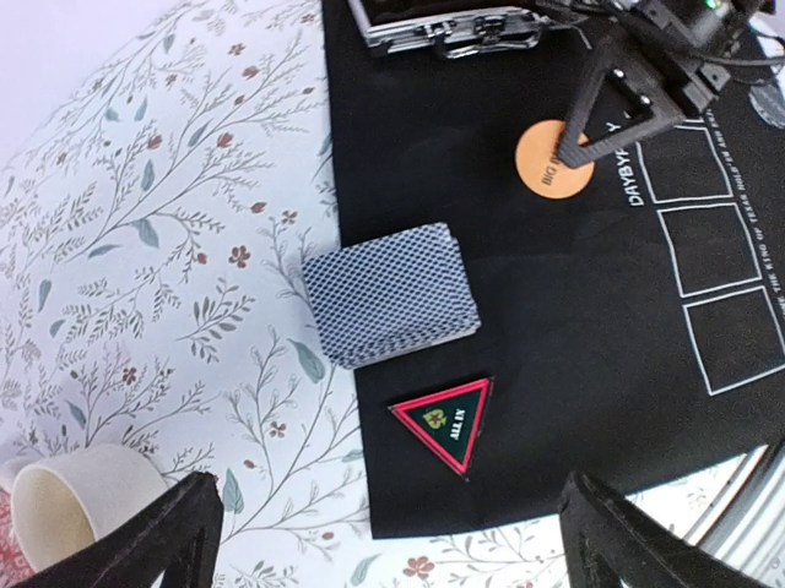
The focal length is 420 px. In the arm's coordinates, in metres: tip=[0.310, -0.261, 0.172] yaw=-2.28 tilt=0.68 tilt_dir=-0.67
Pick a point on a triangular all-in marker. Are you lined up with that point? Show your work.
Triangular all-in marker: pixel (444, 422)
Where the gripper would land if lowered vertically: (398, 430)
Gap right in the picture ≈ 0.029 m
Gap up in the picture ≈ 0.005 m
Picture right, in the arm's axes = (cos(yaw), sin(yaw)) = (cos(-2.28), sin(-2.28)) = (-0.651, -0.759)
Picture up, in the arm's axes = (-sin(yaw), cos(yaw)) = (0.759, -0.651)
Move = gap right * picture right + gap up * picture up = 0.029 * (-0.651, -0.759) + 0.005 * (0.759, -0.651) = (-0.015, -0.025) m
New position = tip + move = (0.310, -0.261) + (-0.015, -0.025) = (0.295, -0.286) m
Distance to move = sqrt((-0.015)^2 + (-0.025)^2) = 0.029 m
Lined up (within 0.02 m)? 0.029 >= 0.02, so no
